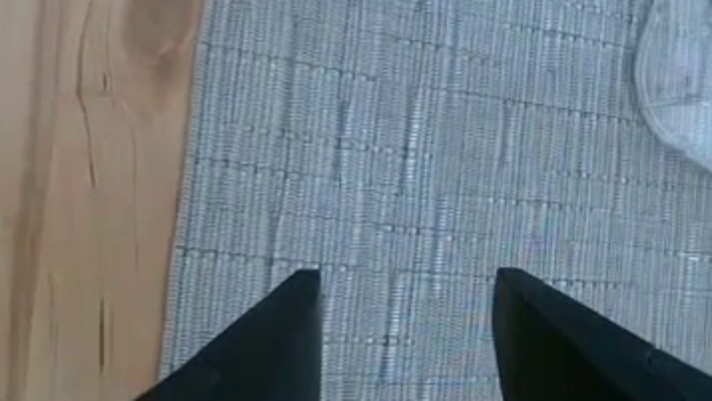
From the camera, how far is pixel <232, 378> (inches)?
about 2.7 inches

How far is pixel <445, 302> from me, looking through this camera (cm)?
about 19.9 centimeters

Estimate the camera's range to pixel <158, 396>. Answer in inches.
about 2.6 inches

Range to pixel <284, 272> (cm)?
about 18.3 centimeters

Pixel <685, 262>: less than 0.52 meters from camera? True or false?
true

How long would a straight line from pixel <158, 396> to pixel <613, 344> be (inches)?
about 2.0 inches

